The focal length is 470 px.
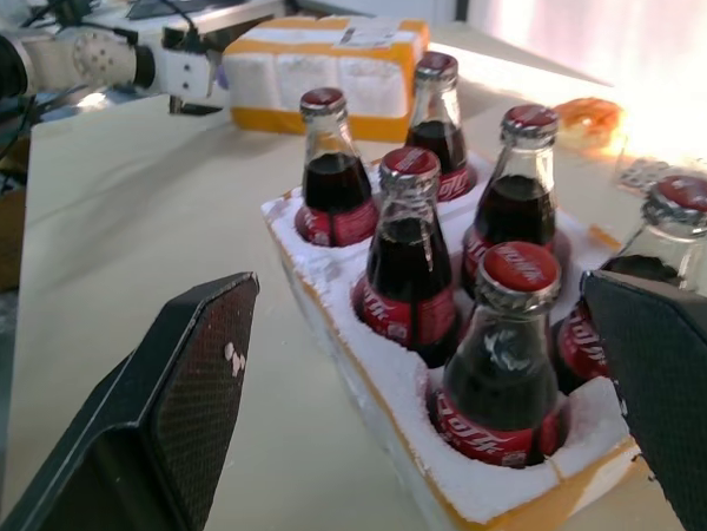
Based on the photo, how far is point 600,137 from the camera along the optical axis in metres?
0.53

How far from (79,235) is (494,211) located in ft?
1.49

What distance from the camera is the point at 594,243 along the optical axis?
275 millimetres

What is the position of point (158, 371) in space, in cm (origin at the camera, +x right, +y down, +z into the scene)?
(-2.6, 1.4, 6.3)

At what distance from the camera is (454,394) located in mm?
199

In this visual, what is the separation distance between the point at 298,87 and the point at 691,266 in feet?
1.62

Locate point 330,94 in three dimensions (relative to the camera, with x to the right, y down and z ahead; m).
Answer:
(-0.014, -0.103, 0.280)

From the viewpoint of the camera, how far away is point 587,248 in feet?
0.90

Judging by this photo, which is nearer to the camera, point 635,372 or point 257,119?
point 635,372

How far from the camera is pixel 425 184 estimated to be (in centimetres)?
21.3

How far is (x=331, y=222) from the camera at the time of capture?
0.30 m

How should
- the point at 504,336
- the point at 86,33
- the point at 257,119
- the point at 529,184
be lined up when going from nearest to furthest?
1. the point at 504,336
2. the point at 529,184
3. the point at 86,33
4. the point at 257,119

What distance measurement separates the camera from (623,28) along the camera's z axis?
0.77 m

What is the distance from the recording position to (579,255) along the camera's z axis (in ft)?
0.89

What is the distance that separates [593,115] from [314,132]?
40.6 centimetres

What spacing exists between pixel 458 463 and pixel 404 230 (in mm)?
107

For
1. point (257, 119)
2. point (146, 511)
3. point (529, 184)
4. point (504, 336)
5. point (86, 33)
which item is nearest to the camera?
point (146, 511)

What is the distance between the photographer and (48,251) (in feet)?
1.61

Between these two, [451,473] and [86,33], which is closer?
[451,473]

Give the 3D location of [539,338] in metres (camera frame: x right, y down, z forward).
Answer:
(0.069, 0.027, 0.173)

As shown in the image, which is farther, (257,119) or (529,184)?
(257,119)

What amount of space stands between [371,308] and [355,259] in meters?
0.05

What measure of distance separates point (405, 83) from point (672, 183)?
1.364 feet
